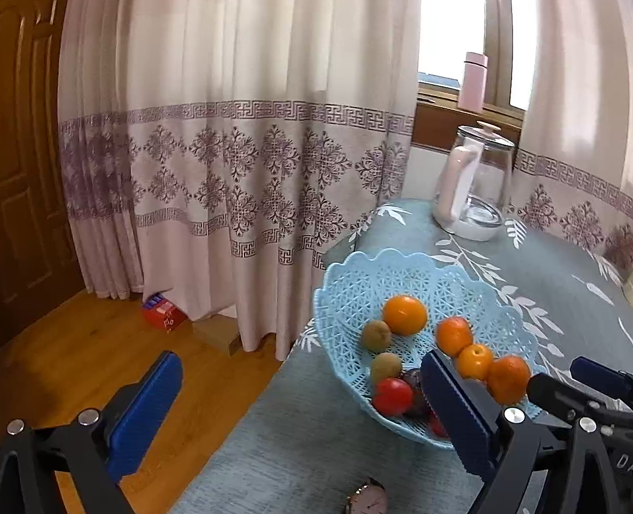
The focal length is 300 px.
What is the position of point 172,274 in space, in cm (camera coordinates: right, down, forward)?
(-60.1, 6.8, 115.9)

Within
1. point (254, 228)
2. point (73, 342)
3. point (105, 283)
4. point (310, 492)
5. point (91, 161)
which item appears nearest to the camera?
point (310, 492)

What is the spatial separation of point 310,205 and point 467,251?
465mm

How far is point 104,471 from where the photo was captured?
1.59 inches

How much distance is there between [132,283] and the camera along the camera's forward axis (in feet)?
4.18

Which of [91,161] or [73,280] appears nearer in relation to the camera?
[91,161]

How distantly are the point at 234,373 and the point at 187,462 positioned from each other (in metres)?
0.39

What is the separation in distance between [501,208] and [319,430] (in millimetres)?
515

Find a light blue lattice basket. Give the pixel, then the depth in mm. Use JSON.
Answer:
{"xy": [351, 292], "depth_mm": 276}

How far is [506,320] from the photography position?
257 millimetres

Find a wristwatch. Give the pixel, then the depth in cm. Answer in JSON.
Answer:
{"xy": [365, 511], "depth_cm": 13.1}

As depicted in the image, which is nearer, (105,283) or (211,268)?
(211,268)

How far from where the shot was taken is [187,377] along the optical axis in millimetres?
978

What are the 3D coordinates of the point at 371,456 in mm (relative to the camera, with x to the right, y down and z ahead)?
(40, 138, 173)

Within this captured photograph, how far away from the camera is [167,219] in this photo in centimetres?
104.8

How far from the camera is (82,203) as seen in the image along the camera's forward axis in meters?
0.99

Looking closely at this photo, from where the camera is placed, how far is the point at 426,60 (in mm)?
704

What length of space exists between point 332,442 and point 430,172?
690mm

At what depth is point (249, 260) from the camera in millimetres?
888
